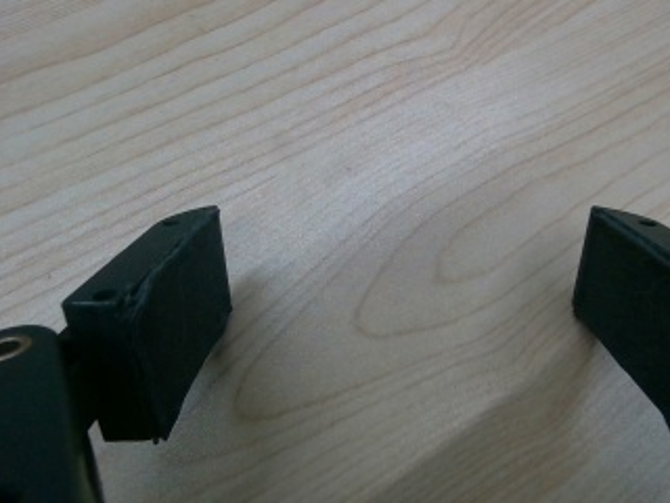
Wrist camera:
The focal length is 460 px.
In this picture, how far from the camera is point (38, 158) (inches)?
about 4.9 in
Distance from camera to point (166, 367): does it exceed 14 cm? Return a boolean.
false
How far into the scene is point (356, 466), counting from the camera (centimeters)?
about 9.3 cm
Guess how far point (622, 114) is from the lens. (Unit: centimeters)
about 12.0 cm
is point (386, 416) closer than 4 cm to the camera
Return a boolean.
false
